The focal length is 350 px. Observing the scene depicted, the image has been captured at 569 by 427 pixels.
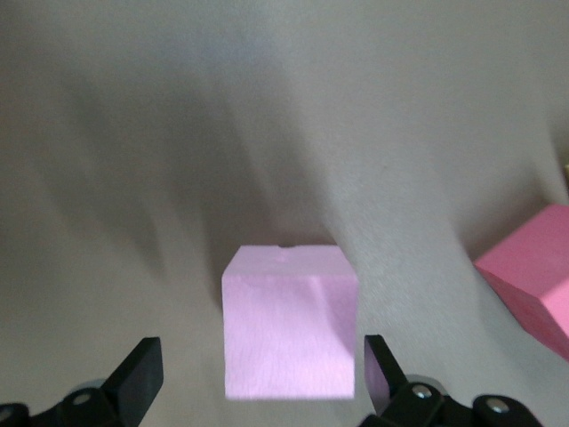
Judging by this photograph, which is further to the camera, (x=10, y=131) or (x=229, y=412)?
(x=229, y=412)

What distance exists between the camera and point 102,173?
0.666 ft

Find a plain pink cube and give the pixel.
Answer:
[289, 321]

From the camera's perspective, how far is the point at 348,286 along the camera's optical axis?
0.149 m

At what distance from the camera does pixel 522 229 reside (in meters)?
0.206

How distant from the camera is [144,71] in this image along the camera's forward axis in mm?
194

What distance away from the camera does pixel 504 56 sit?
0.194 metres

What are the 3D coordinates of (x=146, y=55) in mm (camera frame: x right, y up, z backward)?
(-79, 90, -192)

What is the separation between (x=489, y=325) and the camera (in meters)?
0.217

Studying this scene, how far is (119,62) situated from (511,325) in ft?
0.936

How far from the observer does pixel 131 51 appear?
0.629 ft

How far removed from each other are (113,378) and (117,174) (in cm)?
12.5

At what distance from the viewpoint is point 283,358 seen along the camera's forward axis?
0.502ft

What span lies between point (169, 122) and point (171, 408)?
0.183 meters

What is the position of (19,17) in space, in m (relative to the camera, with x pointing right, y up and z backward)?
(-0.147, 0.108, -0.188)

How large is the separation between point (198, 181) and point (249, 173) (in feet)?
0.100

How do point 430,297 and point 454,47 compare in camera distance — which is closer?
point 454,47
